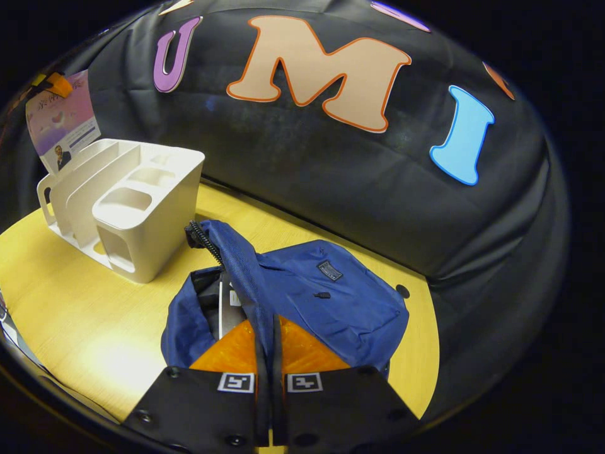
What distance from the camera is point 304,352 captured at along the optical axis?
89 mm

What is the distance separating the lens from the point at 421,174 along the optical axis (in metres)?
0.414

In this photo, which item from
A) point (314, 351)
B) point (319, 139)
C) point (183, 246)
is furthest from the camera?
point (319, 139)

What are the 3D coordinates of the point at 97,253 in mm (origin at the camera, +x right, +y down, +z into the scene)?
(-357, 52, 214)

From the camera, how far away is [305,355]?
0.086 meters

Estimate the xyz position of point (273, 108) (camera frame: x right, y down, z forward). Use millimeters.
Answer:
(-53, -298, 374)

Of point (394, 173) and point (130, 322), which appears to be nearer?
point (130, 322)

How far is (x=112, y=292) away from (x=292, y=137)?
19.76 inches

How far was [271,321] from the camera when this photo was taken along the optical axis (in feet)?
0.389

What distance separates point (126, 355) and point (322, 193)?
55.5 cm

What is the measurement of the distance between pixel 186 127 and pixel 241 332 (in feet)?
1.892

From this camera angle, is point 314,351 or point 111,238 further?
point 111,238

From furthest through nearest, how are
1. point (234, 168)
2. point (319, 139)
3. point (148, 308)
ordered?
point (234, 168)
point (319, 139)
point (148, 308)

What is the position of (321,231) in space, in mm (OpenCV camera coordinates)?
(55, 15, 585)

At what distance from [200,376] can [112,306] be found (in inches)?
11.34

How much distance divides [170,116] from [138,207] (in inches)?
14.68

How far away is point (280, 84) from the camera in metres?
0.326

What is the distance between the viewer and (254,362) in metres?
0.077

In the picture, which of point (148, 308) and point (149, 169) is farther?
point (149, 169)

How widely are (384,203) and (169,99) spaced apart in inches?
26.05

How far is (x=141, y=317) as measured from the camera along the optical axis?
0.203 m

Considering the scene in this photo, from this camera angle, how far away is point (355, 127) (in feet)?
1.231

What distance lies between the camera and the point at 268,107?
1.222ft
